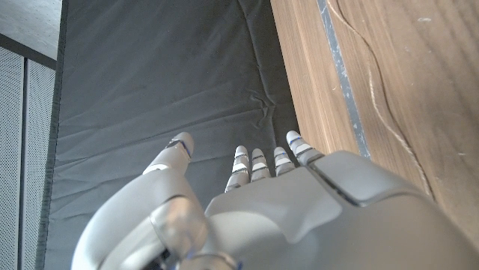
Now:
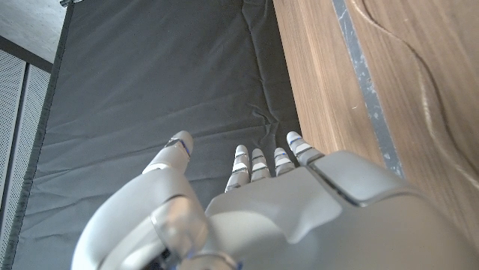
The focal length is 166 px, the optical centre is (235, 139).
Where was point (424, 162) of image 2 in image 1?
[375, 127]
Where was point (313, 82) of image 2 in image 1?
[304, 67]
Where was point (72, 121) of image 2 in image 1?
[83, 114]
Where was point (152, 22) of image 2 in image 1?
[149, 12]
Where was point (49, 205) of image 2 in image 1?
[72, 190]
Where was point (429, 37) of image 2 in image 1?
[375, 36]
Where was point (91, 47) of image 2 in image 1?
[92, 40]
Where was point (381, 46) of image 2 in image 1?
[349, 40]
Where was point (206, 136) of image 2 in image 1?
[210, 120]
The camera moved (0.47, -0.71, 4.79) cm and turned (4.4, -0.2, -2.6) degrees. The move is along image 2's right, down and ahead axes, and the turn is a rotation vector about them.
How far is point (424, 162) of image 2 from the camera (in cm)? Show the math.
Match in image 1: (375, 127)
Lens distortion: small
Without the rotation = (375, 127) rotated by (-4.4, 0.2, 2.6) degrees = (376, 146)
Parallax in x = 376 - 424 = -48 px
Pixels from centre = 376 - 235 = 141 px
Depth = (focal length · move right - pixels from centre · move ahead) / parallax = (166 · 0.47 - 141 · 4.79) / (-48) = (78.02 - 675.39) / (-48) = -597.37 / (-48) = 12.4 cm
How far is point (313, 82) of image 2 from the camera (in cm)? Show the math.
Match in image 1: (304, 67)
Lens distortion: small, but non-square pixels can throw off triangulation
Depth ≈ 30.8 cm
